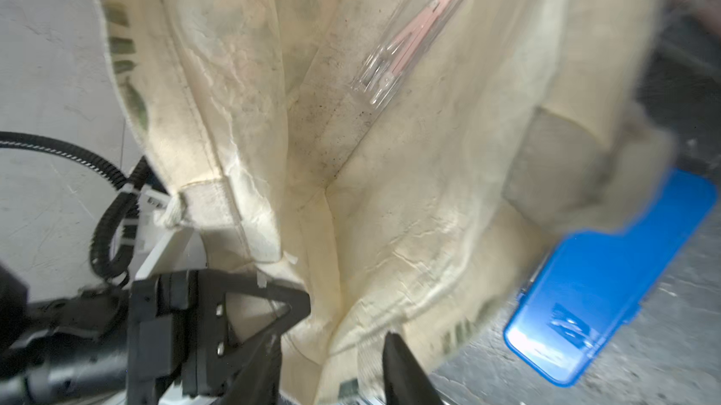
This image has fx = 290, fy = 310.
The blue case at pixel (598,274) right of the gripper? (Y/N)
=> Y
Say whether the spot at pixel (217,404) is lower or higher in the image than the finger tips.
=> lower
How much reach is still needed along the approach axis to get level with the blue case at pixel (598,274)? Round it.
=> 9 centimeters
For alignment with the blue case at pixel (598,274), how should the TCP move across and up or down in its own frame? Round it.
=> right: 18 centimeters, down: 5 centimeters
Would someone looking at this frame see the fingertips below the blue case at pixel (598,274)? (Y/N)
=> Y
